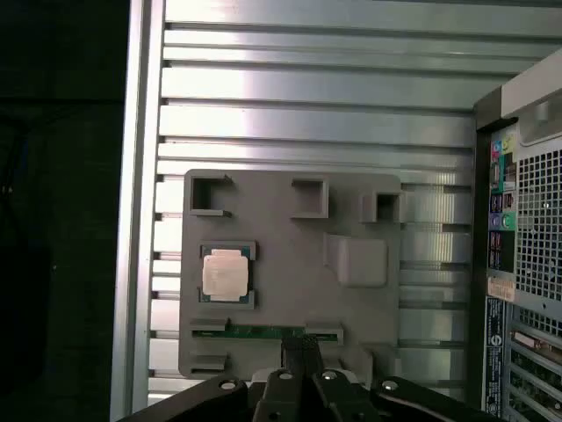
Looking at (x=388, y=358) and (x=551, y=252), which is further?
(x=388, y=358)

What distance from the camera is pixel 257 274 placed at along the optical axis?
0.349 meters

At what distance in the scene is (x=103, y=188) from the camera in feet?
3.971

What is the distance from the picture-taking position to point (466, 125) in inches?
14.09

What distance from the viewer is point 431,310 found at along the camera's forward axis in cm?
35.4

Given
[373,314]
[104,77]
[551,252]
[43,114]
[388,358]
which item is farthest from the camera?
[104,77]

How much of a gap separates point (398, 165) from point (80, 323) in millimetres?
1233

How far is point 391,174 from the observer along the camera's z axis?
0.355 m

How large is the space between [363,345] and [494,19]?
36.2 cm

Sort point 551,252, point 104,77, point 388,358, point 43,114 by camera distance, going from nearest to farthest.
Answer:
point 551,252
point 388,358
point 43,114
point 104,77

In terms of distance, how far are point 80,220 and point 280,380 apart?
1299 millimetres

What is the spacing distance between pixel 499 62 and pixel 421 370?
32.8 centimetres

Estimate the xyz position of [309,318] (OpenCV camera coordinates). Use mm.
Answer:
(30, 104, 347)

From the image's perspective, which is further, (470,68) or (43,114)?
(43,114)

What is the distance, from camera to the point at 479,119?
13.23 inches

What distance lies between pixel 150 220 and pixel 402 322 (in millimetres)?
278

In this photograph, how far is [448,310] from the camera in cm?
35.4

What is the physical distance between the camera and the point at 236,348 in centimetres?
34.6

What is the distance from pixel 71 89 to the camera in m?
1.217

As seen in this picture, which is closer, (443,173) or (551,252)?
(551,252)

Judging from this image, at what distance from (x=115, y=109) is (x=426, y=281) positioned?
1.212 metres

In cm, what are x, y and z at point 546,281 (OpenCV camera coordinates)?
(20.3, 5.1, 26.2)

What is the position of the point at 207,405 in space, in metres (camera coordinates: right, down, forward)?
(-0.020, 0.054, 0.097)
